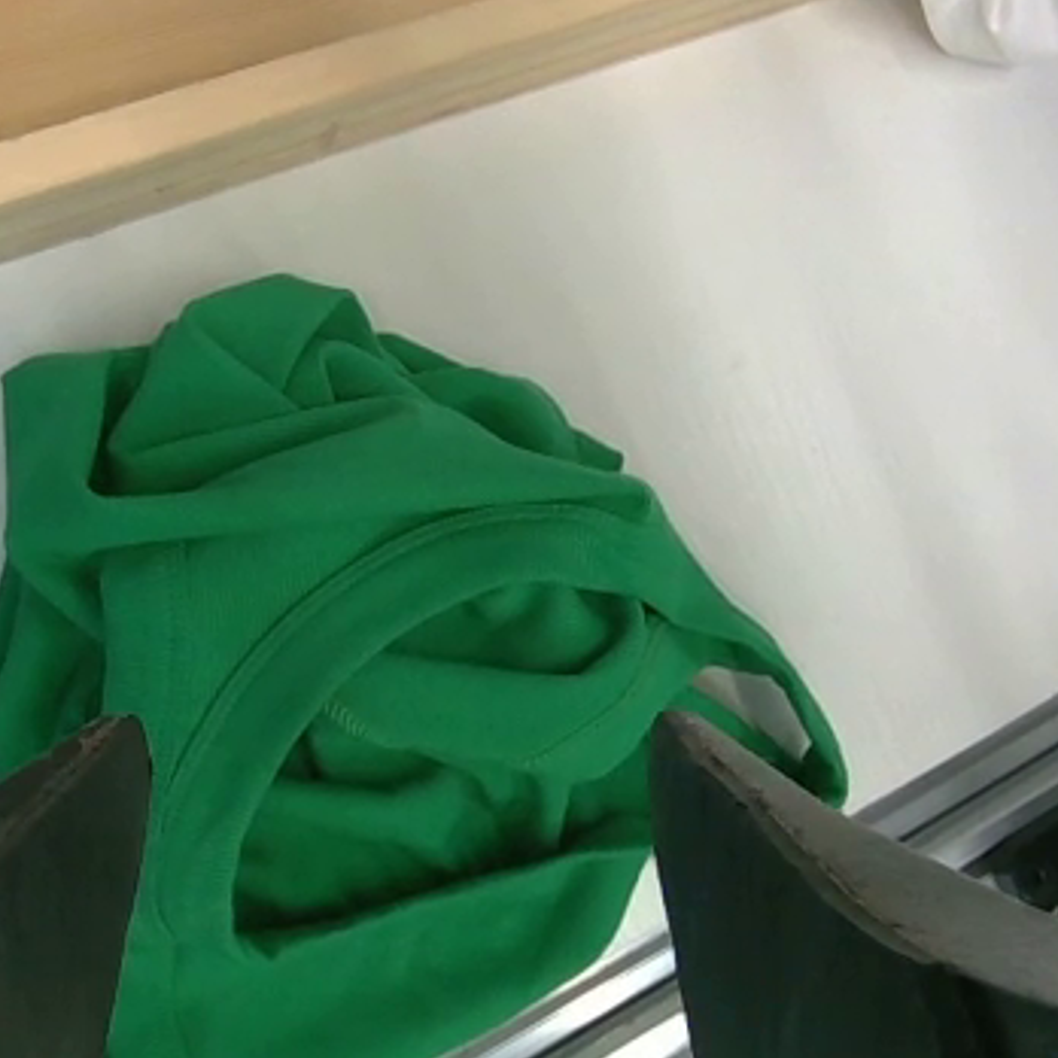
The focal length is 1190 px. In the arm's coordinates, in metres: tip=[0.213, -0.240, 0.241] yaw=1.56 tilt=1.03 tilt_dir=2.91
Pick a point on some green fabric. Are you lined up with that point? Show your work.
Green fabric: pixel (393, 612)
Going straight down, the gripper lands at: (188, 739)
Gap right in the image ~ 0.053 m
Gap up in the image ~ 0.034 m
Image right, in the arm's axes = (cos(yaw), sin(yaw)) = (cos(1.56), sin(1.56)) = (0.011, 1.000)
Image up, in the arm's axes = (-sin(yaw), cos(yaw)) = (-1.000, 0.011)
Move = gap right * image right + gap up * image up = 0.053 * (0.011, 1.000) + 0.034 * (-1.000, 0.011) = (-0.033, 0.053) m
Target = tip + move = (0.213, -0.240) + (-0.033, 0.053) = (0.180, -0.187) m
Distance to move = sqrt((-0.033)**2 + 0.053**2) = 0.062 m
Lined up (within 0.02 m)? 0.062 >= 0.02, so no
